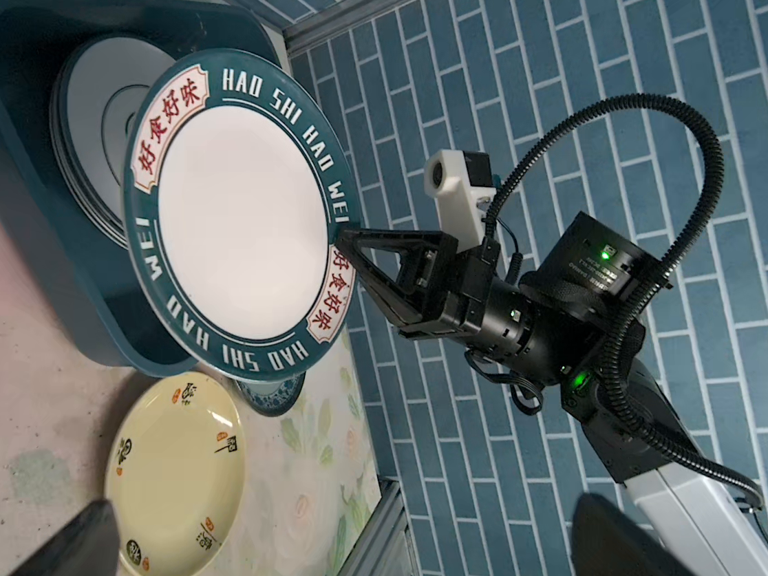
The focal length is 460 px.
Question: To drag the pale yellow plate seen at (175, 482) toward the middle of the image, which side of it do you hold, left or right?
1: right 2: left
Answer: 1: right

Question: To move the patterned teal plate seen at (243, 195) toward the middle of the image, do I slide it left or right?
1: left 2: right
Answer: 2: right

